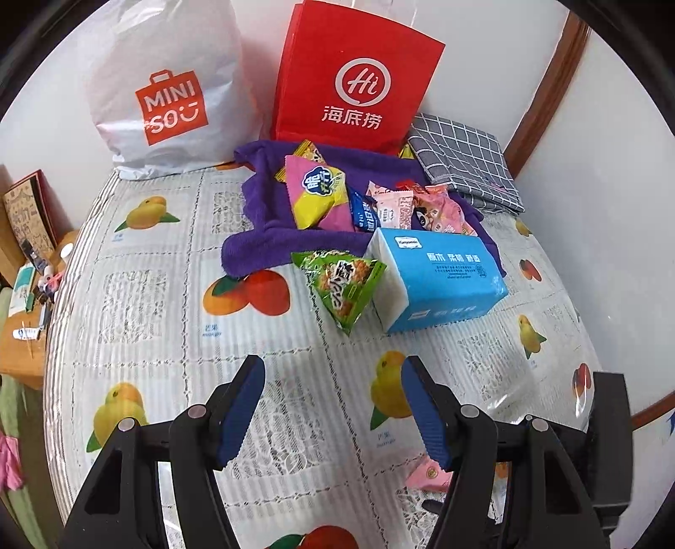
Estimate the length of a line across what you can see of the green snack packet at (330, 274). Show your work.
Physical span ≈ 7.9 cm
Endpoints: (298, 253), (369, 301)
Span in pixels = √((369 − 298)² + (301 − 253)²) = 86 px
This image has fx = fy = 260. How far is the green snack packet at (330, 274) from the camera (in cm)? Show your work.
Distance = focal length × physical span / span in pixels = 260 × 7.9 / 86 = 23.9 cm
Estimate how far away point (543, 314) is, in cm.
34.1
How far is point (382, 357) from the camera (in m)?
0.23
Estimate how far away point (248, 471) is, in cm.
15.2
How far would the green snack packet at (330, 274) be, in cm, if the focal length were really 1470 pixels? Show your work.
Distance = focal length × physical span / span in pixels = 1470 × 7.9 / 86 = 135.0 cm
